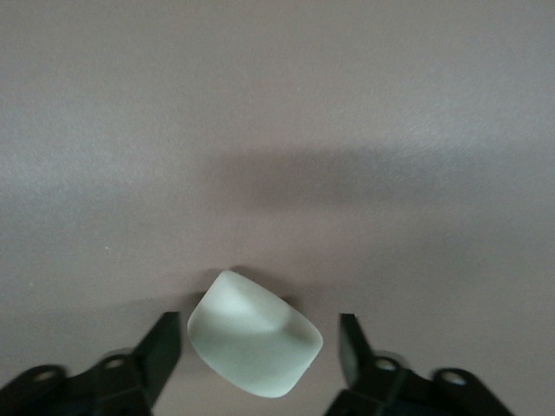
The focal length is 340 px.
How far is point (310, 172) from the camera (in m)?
0.166
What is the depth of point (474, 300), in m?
0.185
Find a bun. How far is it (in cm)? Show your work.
Position in the image: (255, 345)
Endpoints: (199, 300), (302, 374)
Size in the image = √((302 − 199)² + (374 − 300)²) = 127 px
True size ≈ 5.6 cm
Depth = focal length × true size ÷ size in the image = 340 × 5.6 ÷ 127 = 15.0 cm
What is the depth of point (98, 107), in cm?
15.1
